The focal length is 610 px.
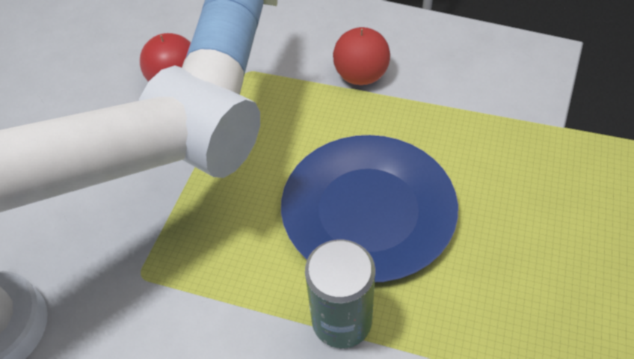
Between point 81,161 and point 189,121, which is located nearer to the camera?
point 81,161

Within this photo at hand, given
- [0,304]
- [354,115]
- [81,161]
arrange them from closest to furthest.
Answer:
[81,161] < [0,304] < [354,115]

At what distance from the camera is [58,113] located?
87.0 centimetres

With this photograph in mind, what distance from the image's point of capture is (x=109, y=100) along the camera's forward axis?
88.0 cm

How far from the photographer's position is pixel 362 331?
62.2 cm

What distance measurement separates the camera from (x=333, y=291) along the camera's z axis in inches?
21.66

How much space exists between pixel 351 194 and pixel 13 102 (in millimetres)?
522

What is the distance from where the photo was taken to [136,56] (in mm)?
934

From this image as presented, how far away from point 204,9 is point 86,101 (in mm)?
299

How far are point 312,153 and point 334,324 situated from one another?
26.0cm

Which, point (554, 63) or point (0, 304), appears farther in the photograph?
point (554, 63)

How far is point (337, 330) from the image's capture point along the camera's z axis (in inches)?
23.59

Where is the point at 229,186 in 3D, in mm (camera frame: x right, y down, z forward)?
(-112, 9, 777)

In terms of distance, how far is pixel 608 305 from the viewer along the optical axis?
65.7 cm

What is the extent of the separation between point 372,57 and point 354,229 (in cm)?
24.5

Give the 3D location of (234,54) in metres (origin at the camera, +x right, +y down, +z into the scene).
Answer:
(-0.088, -0.133, 0.648)

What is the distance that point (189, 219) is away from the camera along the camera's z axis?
2.461 feet

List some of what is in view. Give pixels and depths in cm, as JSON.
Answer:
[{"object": "can", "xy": [340, 292], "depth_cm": 54.9}, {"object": "plate", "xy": [372, 203], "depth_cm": 74.7}]
